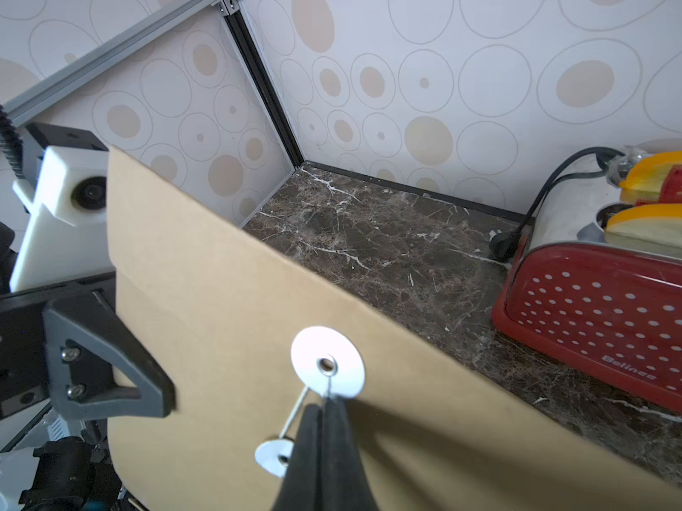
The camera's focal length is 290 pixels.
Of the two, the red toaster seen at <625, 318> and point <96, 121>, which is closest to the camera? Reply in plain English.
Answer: Should be the red toaster seen at <625, 318>.
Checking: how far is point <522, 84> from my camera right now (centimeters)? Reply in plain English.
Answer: I'd estimate 43.4 cm.
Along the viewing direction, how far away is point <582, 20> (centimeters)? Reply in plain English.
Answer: Roughly 35.2 cm from the viewpoint.
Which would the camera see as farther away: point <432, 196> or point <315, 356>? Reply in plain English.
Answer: Point <432, 196> is further.
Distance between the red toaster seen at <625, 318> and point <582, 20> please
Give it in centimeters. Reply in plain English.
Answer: They're about 32.0 cm apart.
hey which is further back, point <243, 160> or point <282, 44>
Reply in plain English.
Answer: Point <243, 160> is farther.
